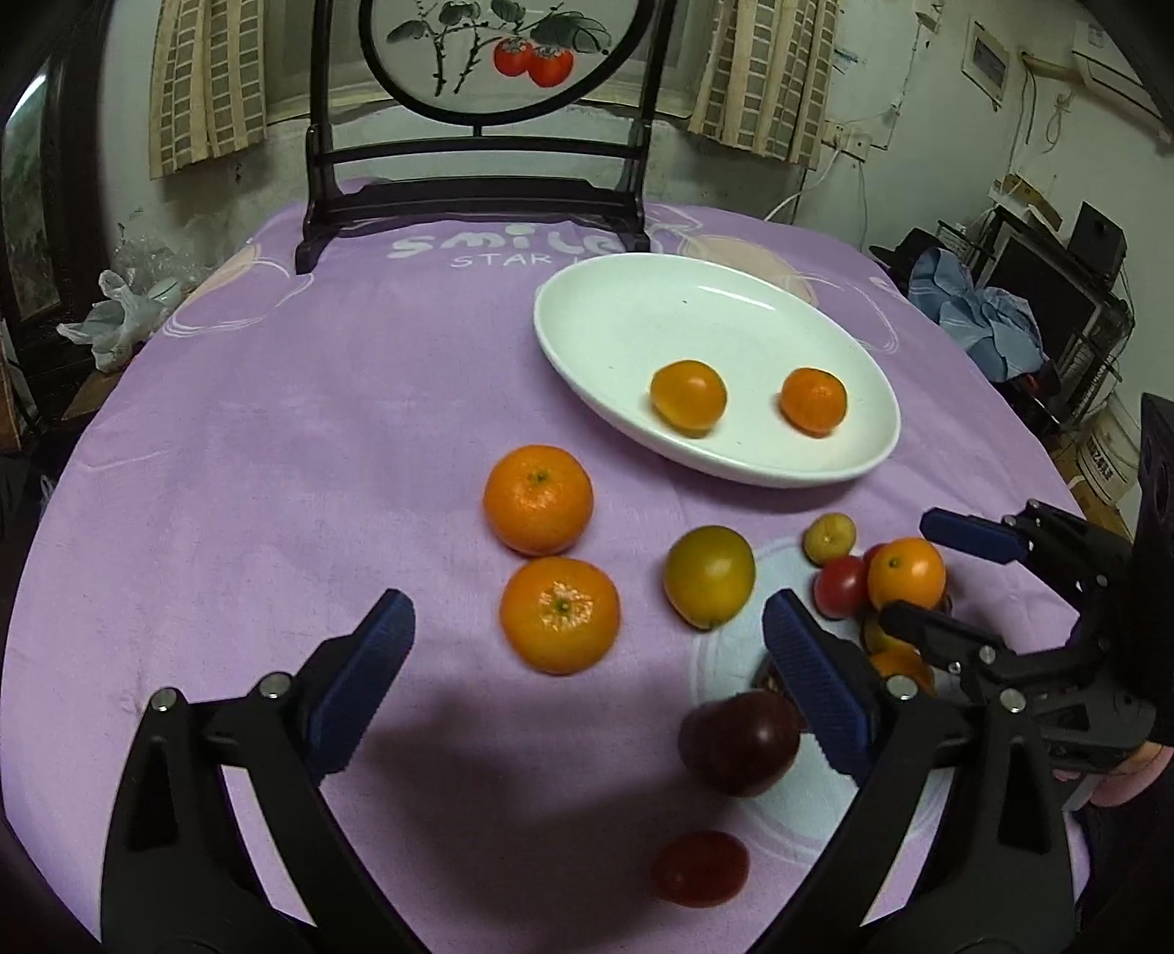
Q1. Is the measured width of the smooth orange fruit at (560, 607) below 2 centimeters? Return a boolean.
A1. False

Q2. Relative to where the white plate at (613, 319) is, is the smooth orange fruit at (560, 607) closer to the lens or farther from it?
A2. closer

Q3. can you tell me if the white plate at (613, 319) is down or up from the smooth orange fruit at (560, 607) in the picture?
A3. up

